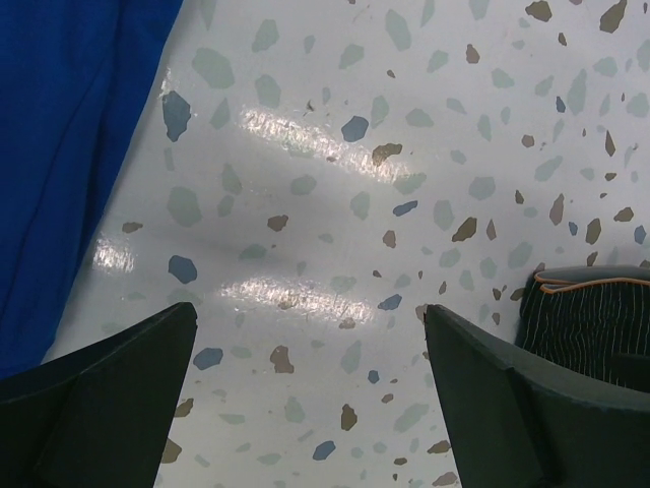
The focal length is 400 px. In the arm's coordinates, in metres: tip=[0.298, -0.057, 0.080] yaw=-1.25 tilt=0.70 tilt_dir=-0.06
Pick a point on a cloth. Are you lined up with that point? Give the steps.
Cloth: pixel (79, 58)
Going straight down, the gripper lands at: (276, 268)
Error right in the picture ≈ -0.077 m
Error up in the picture ≈ 0.093 m
Picture right, in the arm's axes = (cos(yaw), sin(yaw)) = (cos(-1.25), sin(-1.25)) = (0.315, -0.949)
Picture up, in the arm's axes = (-sin(yaw), cos(yaw)) = (0.949, 0.315)
Move = error right · picture right + error up · picture up = -0.077 · (0.315, -0.949) + 0.093 · (0.949, 0.315) = (0.064, 0.102) m
New position = tip + move = (0.298, -0.057) + (0.064, 0.102) = (0.362, 0.045) m
Distance to move = √(0.064² + 0.102²) = 0.120 m
Lined up (within 0.02 m)? 0.120 ≥ 0.02, so no
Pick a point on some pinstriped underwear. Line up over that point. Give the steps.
Pinstriped underwear: pixel (585, 315)
Going straight down, the gripper lands at: (276, 268)
Error right in the picture ≈ 0.213 m
Error up in the picture ≈ -0.046 m
Picture right, in the arm's axes = (cos(yaw), sin(yaw)) = (cos(-1.25), sin(-1.25)) = (0.315, -0.949)
Picture up, in the arm's axes = (-sin(yaw), cos(yaw)) = (0.949, 0.315)
Move = error right · picture right + error up · picture up = 0.213 · (0.315, -0.949) + (-0.046) · (0.949, 0.315) = (0.023, -0.217) m
New position = tip + move = (0.298, -0.057) + (0.023, -0.217) = (0.321, -0.274) m
Distance to move = √(0.023² + (-0.217)²) = 0.218 m
Lined up already (within 0.02 m)? 0.218 ≥ 0.02, so no
